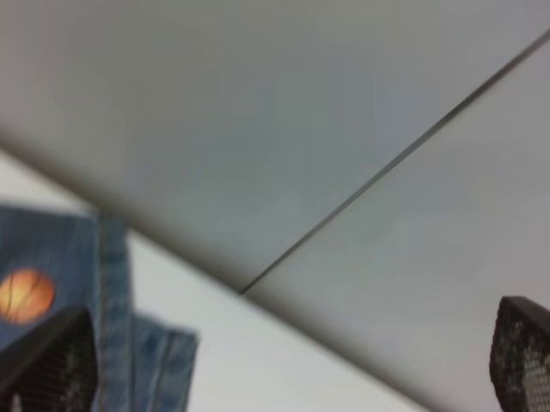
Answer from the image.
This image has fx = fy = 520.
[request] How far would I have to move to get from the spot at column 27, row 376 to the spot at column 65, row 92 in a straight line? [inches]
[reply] About 9.2 inches.
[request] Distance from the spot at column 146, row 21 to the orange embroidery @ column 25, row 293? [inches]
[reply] They're about 6.5 inches apart.
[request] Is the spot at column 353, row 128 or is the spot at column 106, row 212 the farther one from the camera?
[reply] The spot at column 106, row 212 is further.
